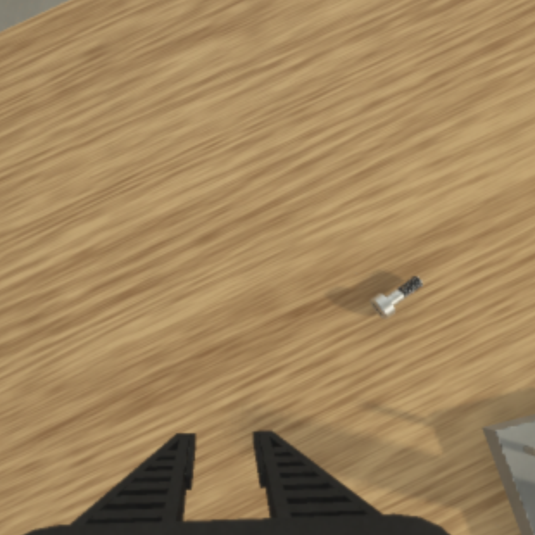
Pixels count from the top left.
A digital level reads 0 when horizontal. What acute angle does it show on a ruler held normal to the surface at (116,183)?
90°

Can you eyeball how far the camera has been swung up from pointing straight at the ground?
13°

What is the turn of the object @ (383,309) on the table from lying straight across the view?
36°

